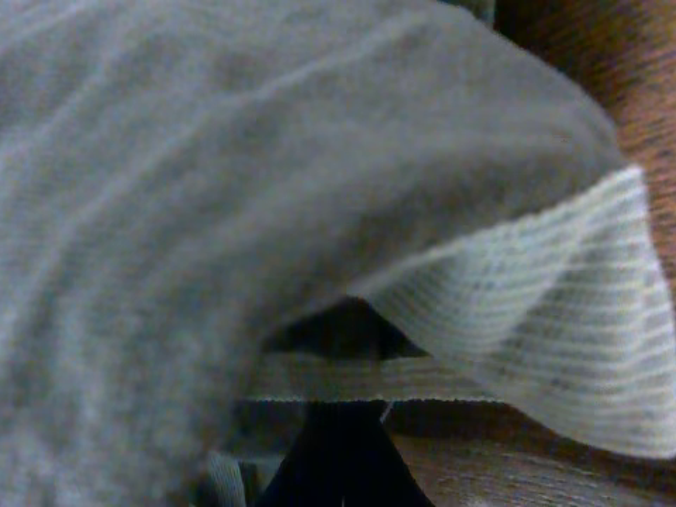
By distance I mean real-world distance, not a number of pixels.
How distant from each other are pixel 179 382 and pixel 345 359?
27 millimetres

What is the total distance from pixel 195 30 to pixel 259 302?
0.139ft

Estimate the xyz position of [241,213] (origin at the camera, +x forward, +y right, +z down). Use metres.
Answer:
(0.063, -0.013, -0.005)

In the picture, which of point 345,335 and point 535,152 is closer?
point 535,152

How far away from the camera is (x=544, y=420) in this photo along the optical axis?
6.6 centimetres

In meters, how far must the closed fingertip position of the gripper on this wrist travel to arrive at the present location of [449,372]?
0.03

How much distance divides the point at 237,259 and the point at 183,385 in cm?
2.0

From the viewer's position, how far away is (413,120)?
0.06 meters

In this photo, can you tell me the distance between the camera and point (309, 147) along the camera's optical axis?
6.2 centimetres

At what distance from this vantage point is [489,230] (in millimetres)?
60

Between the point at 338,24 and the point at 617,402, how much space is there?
0.07m

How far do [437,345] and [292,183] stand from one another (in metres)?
0.03

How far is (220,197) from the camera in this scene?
0.06 metres

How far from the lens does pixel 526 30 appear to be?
0.06 metres

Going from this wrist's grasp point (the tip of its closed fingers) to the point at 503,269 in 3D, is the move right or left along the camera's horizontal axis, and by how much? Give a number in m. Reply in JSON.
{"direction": "right", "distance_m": 0.022}

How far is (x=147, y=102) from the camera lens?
69 millimetres

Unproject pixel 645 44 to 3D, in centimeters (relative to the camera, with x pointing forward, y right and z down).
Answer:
(5.1, 3.5, -2.4)

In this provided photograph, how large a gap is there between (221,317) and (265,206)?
0.02 m

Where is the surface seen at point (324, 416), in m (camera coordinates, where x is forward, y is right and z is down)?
(0.081, -0.002, 0.029)

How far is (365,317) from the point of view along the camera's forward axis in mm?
80

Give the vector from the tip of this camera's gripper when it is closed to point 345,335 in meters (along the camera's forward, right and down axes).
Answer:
(-0.016, 0.001, -0.020)

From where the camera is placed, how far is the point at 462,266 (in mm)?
63
